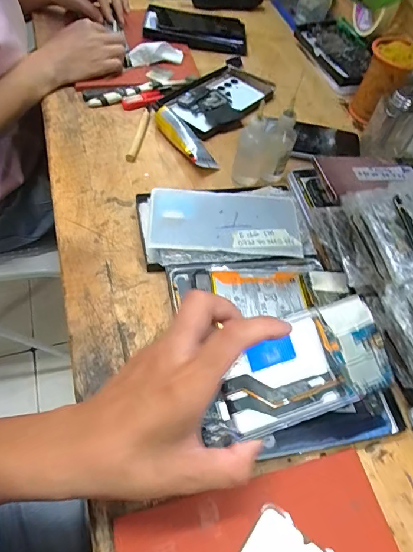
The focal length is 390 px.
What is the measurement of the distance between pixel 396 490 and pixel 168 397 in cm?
22.7

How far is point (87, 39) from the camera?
53.0cm

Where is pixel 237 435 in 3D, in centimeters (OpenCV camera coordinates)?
(2.1, 10.9, 26.7)

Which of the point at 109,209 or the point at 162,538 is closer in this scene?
the point at 162,538

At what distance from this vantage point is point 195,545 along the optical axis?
282mm

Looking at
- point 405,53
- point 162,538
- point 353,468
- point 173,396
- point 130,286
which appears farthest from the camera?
point 405,53

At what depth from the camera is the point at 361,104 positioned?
0.594m

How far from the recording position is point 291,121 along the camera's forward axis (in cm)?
45.2

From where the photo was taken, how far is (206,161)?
0.500m

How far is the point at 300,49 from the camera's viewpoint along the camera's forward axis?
0.701 m

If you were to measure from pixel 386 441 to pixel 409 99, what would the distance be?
398 millimetres

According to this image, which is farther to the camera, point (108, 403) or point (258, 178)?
point (258, 178)

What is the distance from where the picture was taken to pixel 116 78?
586mm

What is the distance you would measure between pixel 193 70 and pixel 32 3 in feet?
0.970

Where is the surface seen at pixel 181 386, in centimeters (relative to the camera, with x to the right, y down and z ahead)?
(-1.5, 6.5, 23.0)

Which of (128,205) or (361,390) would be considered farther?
(128,205)

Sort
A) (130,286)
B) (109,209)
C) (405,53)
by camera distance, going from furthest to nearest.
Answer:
1. (405,53)
2. (109,209)
3. (130,286)

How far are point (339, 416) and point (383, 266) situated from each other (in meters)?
0.138

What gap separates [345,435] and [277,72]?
0.612 meters

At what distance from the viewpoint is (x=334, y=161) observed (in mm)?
468

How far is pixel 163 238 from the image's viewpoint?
16.19 inches

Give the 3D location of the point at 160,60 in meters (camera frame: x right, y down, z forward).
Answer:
(-0.072, -0.336, 0.613)

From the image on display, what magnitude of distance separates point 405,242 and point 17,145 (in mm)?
567
